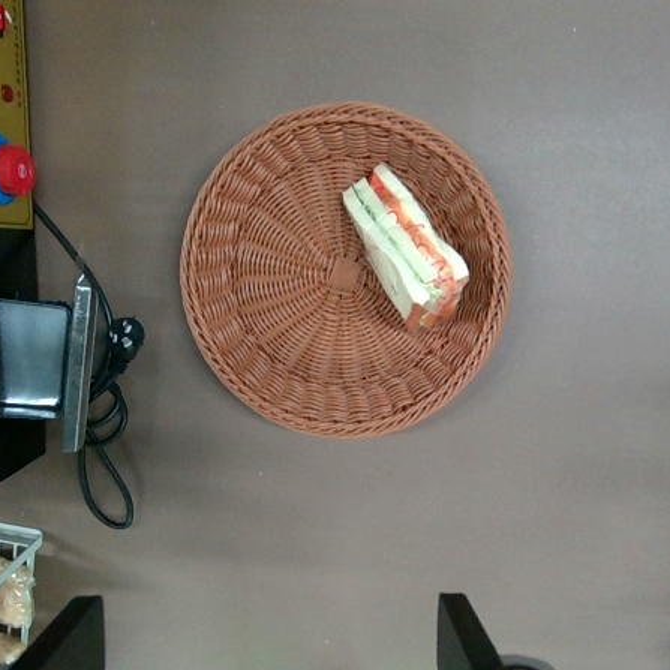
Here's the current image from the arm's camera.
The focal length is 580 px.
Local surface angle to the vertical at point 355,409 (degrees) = 43
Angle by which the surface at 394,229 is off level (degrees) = 44
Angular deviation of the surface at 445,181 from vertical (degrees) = 30
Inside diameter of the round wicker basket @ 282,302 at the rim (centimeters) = 27.2
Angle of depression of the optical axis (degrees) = 81
